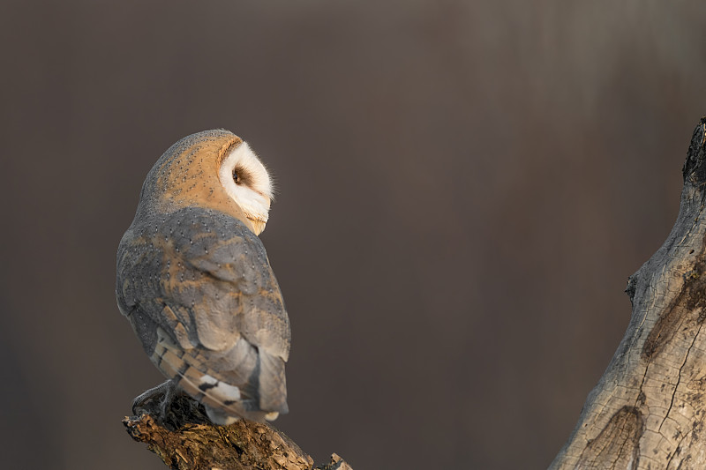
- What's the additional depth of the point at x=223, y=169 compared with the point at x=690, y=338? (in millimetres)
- around 177 mm
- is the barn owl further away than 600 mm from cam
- yes
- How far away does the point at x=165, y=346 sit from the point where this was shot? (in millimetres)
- around 884 mm
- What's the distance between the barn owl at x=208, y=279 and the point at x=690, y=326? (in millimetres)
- around 463 mm
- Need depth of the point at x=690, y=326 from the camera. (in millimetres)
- around 897 mm
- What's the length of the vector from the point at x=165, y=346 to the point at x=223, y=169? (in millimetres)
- around 260 mm
